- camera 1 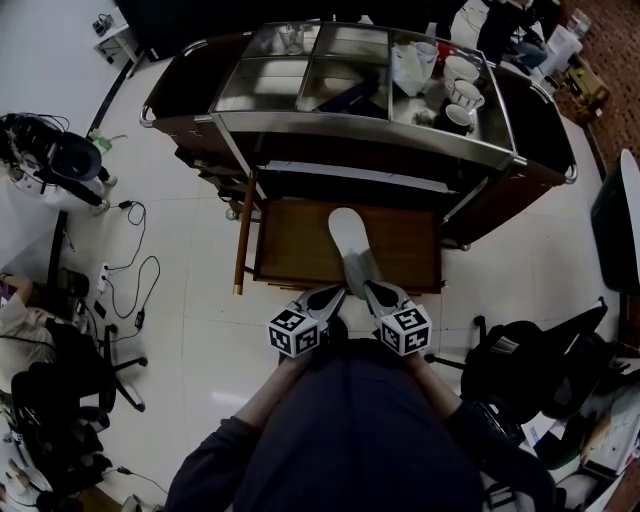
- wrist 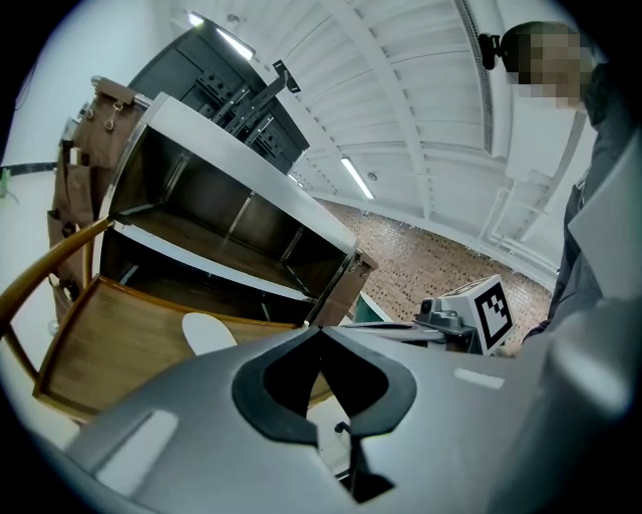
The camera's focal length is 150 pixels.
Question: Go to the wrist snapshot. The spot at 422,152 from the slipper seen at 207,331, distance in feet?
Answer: 10.7 feet

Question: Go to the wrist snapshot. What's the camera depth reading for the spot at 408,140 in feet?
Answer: 6.3 feet

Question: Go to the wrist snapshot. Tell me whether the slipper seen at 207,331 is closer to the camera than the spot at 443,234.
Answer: Yes

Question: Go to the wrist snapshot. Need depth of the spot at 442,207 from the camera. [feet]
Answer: 8.9 feet

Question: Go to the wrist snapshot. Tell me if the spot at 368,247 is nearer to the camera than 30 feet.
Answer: Yes

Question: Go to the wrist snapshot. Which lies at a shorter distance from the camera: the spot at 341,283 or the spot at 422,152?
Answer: The spot at 341,283

